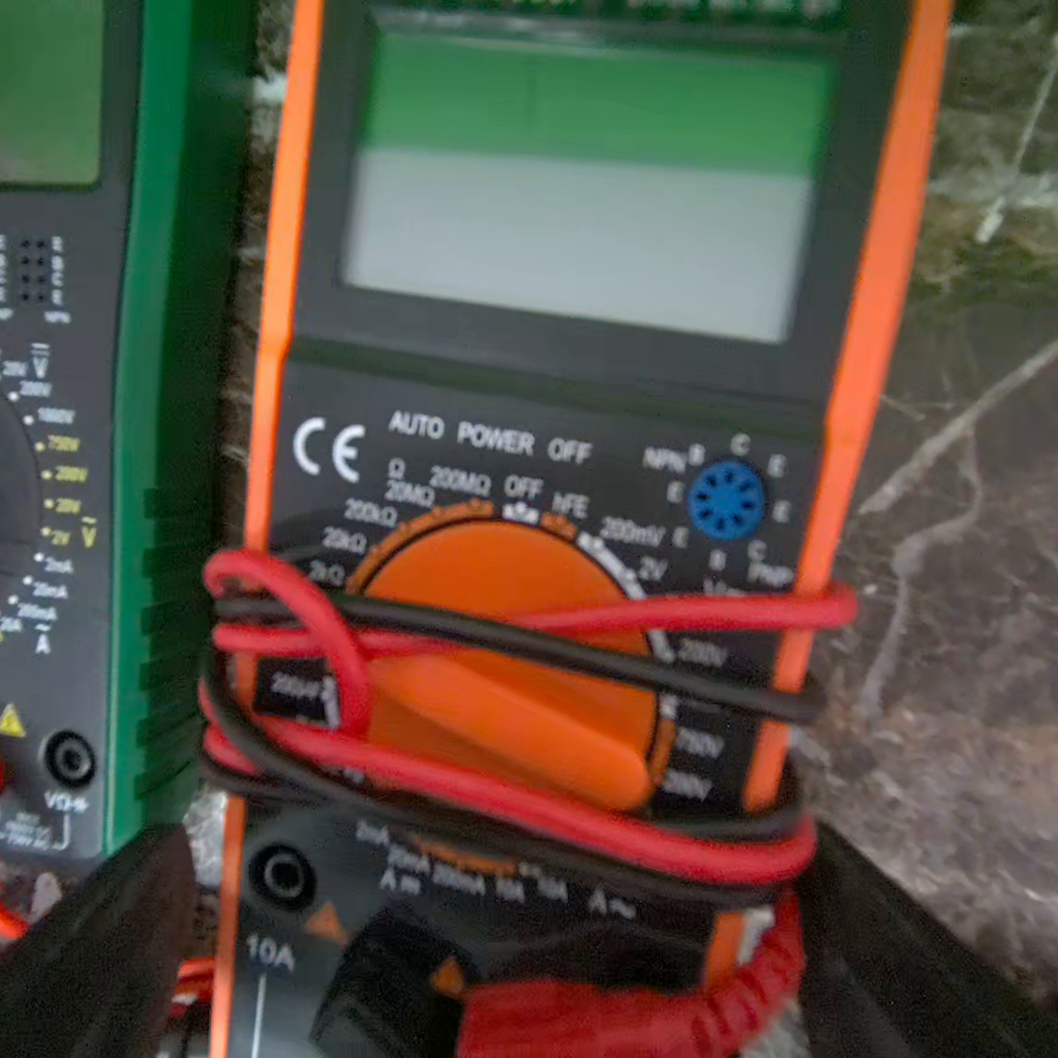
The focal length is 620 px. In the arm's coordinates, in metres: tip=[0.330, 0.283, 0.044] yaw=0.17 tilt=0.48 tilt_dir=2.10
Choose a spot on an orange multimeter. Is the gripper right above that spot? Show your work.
Orange multimeter: pixel (558, 382)
Spot straight below the gripper: (483, 860)
Error right in the picture ≈ 0.012 m
Error up in the picture ≈ 0.065 m
Picture right, in the arm's axes = (cos(yaw), sin(yaw)) = (cos(0.17), sin(0.17)) = (0.986, 0.169)
Picture up, in the arm's axes = (-sin(yaw), cos(yaw)) = (-0.169, 0.986)
Move = error right · picture right + error up · picture up = 0.012 · (0.986, 0.169) + 0.065 · (-0.169, 0.986) = (0.001, 0.066) m
Goal = tip + move = (0.330, 0.283) + (0.001, 0.066) = (0.331, 0.349) m
Distance to move = √(0.001² + 0.066²) = 0.066 m
Lined up (within 0.02 m)? 0.066 ≥ 0.02, so no
